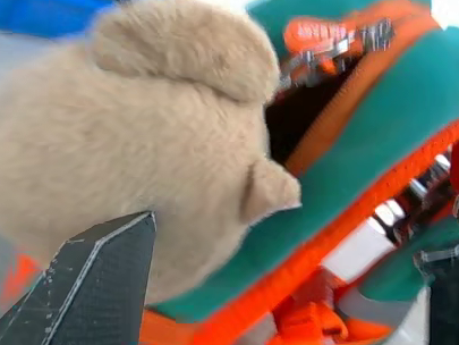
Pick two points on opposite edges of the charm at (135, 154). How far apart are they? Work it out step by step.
Actual size ≈ 8.3 cm
Endpoints: (18, 247), (271, 46)
Size in the image = √((271 - 18)² + (247 - 46)²) = 323 px
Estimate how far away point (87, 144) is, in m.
0.10
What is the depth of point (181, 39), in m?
0.11
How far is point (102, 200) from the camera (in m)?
0.10
